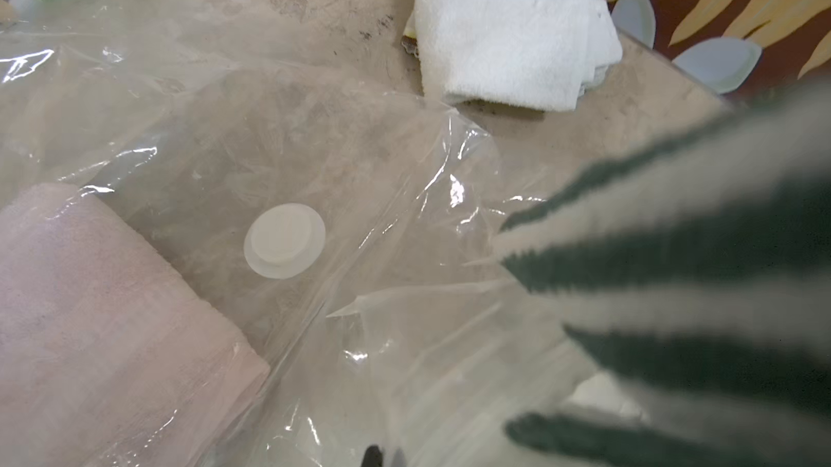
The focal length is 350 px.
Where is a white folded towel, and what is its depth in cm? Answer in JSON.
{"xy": [511, 33], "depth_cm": 29.0}
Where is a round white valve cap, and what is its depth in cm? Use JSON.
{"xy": [284, 241], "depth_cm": 26.6}
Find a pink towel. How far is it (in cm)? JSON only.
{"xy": [46, 343], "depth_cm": 19.7}
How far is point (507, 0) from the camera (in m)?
0.297
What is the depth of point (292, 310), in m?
0.251
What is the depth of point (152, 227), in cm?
26.1
